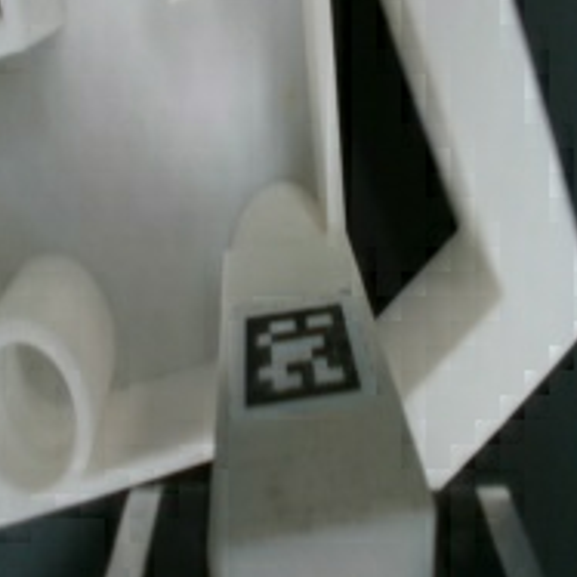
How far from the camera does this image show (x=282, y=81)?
0.14m

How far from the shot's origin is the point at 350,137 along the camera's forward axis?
14.5cm

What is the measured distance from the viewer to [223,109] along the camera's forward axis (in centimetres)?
14.0

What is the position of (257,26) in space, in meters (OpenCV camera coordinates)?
(-0.009, -0.041, 0.136)

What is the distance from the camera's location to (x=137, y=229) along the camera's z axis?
0.480ft

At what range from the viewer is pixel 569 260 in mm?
129

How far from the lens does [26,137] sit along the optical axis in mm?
137

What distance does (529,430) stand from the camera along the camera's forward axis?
17.4 cm

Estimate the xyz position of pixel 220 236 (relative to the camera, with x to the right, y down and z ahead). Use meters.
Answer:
(-0.021, -0.009, 0.149)

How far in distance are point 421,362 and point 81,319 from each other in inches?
3.78

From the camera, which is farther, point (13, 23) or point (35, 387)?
point (35, 387)

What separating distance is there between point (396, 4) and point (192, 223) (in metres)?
0.07

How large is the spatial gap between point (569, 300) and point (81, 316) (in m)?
0.13

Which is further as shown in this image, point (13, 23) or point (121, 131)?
point (121, 131)

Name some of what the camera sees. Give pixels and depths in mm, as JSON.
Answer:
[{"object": "short round white peg", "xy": [41, 390], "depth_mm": 149}]

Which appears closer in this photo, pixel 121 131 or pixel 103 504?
pixel 121 131

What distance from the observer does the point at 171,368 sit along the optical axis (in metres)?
0.16

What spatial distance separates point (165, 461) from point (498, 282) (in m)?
0.10
